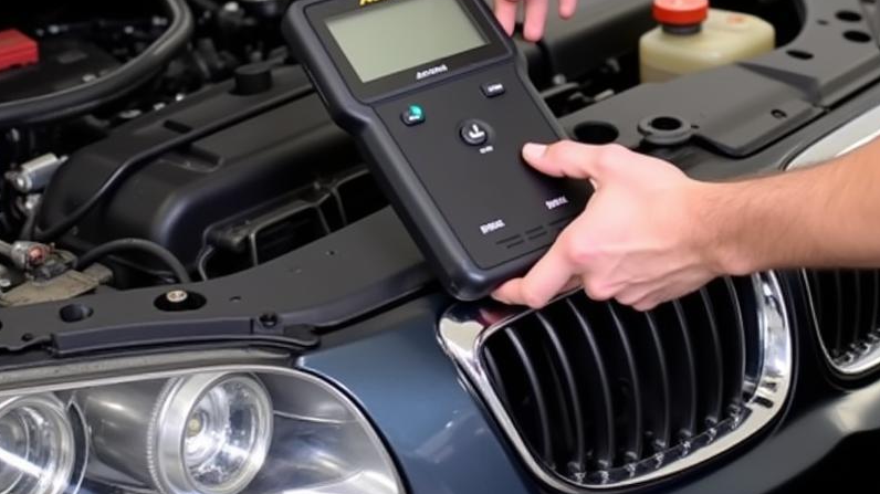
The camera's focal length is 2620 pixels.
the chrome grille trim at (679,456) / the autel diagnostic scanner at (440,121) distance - 0.3 m
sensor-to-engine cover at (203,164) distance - 2.0 m
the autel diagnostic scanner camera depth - 1.9 m
